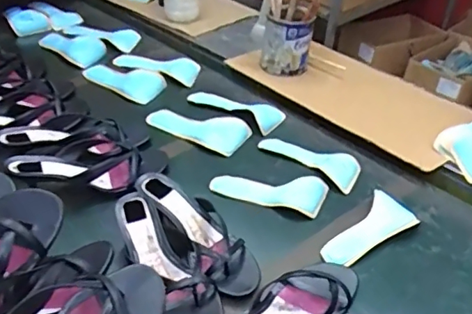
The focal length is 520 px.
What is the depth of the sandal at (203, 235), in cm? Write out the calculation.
Endpoints: (155, 173), (252, 292)
Actual size ≈ 22.0 cm
Apparent size = √((252 - 155)² + (292 - 173)²) = 154 px
Depth = focal length × actual size / apparent size = 520 × 22.0 / 154 = 74.3 cm
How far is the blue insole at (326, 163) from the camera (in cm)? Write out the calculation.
Endpoints: (263, 139), (353, 187)
Actual size ≈ 18.1 cm
Apparent size = √((353 - 263)² + (187 - 139)²) = 102 px
Depth = focal length × actual size / apparent size = 520 × 18.1 / 102 = 92.3 cm
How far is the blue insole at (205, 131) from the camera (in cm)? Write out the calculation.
Endpoints: (154, 111), (241, 146)
Actual size ≈ 17.8 cm
Apparent size = √((241 - 154)² + (146 - 111)²) = 94 px
Depth = focal length × actual size / apparent size = 520 × 17.8 / 94 = 98.5 cm
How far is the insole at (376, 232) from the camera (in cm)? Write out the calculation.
Endpoints: (387, 194), (325, 262)
Actual size ≈ 13.7 cm
Apparent size = √((387 - 325)² + (262 - 194)²) = 92 px
Depth = focal length × actual size / apparent size = 520 × 13.7 / 92 = 77.4 cm
